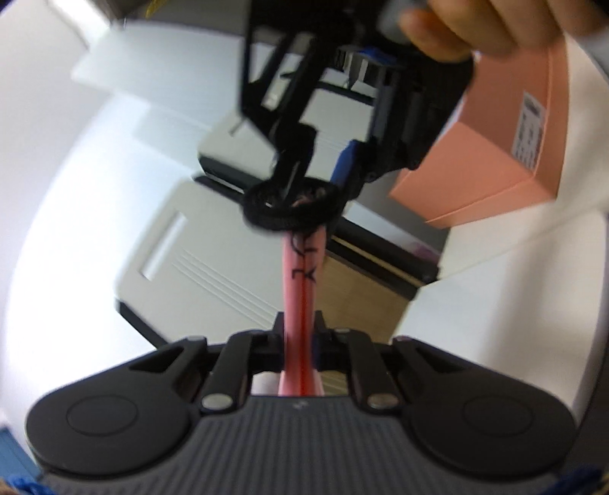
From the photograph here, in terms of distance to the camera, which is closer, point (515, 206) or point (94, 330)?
point (515, 206)

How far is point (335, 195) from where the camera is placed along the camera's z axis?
0.133 meters

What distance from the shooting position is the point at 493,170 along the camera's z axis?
0.725 ft

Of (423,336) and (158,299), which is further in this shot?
(158,299)

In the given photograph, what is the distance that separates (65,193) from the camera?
1545mm

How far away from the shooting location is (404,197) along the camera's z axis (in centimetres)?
47.2

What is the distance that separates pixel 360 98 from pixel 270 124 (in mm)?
553

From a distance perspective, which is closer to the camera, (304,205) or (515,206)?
(304,205)

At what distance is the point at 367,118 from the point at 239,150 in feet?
0.919

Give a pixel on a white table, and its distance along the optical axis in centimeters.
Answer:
(513, 274), 21.1 centimeters

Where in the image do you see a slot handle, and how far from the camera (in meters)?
[163,245], 0.531 meters

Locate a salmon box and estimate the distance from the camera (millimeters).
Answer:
[506, 149], 186 millimeters

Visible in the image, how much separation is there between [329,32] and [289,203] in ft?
0.273

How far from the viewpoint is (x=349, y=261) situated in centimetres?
48.0

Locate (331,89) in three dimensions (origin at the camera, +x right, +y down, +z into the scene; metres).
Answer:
(0.068, -0.382, 0.580)

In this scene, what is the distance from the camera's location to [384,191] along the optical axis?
63.6 centimetres

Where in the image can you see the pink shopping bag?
(302, 289)

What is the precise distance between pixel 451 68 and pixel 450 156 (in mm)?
166

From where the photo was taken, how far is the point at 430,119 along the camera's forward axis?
5.04 inches

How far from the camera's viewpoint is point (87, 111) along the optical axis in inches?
60.62

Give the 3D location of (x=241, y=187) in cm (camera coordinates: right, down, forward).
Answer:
(-11.5, -12.1, 51.1)
